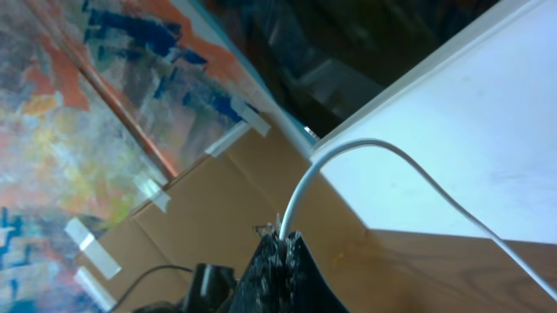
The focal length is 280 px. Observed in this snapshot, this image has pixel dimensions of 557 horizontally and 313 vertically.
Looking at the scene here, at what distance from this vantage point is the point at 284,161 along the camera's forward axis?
3.527 feet

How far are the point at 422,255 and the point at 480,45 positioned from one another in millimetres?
519

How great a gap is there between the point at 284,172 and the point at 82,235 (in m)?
0.708

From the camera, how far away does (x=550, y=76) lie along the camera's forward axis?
13.02 inches

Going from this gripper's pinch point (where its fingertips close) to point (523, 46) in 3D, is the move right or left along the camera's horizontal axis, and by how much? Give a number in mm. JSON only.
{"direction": "right", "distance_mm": 294}

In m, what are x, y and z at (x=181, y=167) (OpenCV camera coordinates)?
(-0.338, 0.045, 1.012)

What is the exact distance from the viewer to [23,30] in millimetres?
1026

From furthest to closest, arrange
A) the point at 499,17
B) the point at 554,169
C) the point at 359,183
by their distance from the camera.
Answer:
the point at 359,183 → the point at 554,169 → the point at 499,17

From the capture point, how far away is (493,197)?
1.660 feet

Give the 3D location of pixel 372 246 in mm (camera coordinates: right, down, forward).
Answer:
(317, 299, 917)

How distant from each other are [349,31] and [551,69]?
0.962 m

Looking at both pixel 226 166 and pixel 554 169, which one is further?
pixel 226 166

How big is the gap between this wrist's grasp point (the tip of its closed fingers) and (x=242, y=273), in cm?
94.9

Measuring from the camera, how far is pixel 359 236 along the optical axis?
105.7 centimetres

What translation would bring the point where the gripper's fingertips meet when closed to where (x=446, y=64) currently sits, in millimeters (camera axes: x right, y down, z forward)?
(256, -171, 326)

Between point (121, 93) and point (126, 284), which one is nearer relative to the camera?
point (126, 284)

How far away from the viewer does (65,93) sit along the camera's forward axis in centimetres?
100.2

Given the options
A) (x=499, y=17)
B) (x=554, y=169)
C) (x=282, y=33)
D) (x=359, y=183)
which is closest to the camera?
(x=499, y=17)

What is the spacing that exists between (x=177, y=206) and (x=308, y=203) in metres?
0.470

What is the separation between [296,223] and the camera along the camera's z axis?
1.032 metres

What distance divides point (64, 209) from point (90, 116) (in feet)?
1.067

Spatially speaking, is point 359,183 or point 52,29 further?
point 52,29

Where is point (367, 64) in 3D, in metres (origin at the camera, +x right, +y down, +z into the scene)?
(0.381, -0.375, 1.168)

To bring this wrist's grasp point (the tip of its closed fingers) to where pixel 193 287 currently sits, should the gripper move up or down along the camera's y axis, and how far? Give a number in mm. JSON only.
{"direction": "down", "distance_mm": 181}

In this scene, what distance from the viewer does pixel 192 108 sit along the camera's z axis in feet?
3.499

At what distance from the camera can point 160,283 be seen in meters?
0.914

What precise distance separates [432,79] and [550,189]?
23.6 cm
